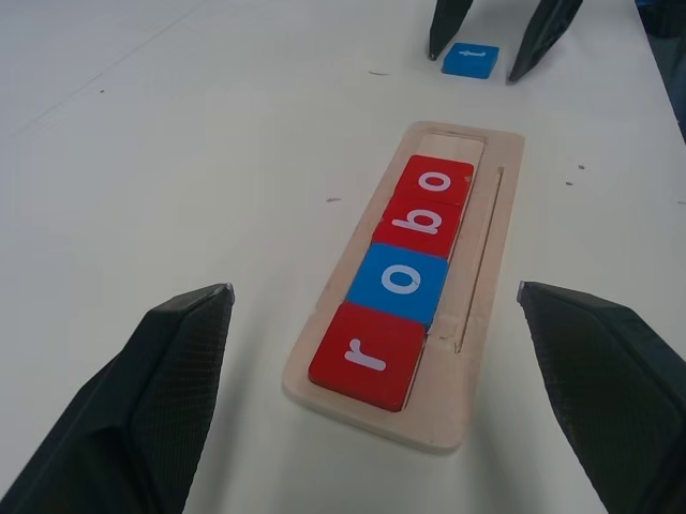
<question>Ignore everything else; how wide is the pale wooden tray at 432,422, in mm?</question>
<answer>56 millimetres</answer>
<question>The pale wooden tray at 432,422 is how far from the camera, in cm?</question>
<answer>I'd estimate 11.6 centimetres.</answer>
